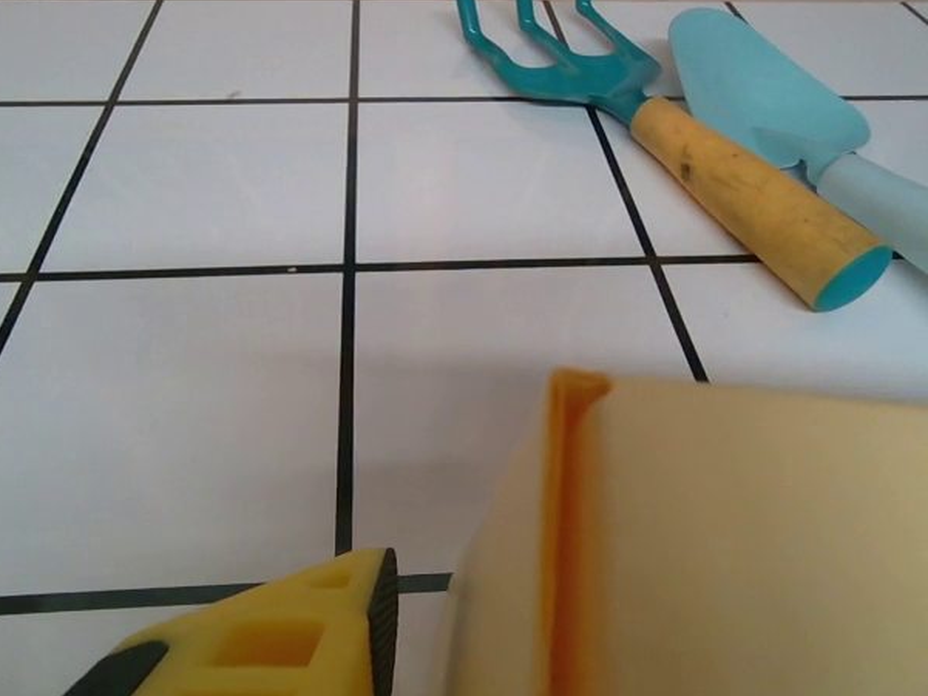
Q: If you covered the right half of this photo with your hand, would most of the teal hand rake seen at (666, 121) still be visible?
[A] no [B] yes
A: A
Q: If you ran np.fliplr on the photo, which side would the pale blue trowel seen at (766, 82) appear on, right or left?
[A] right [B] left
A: B
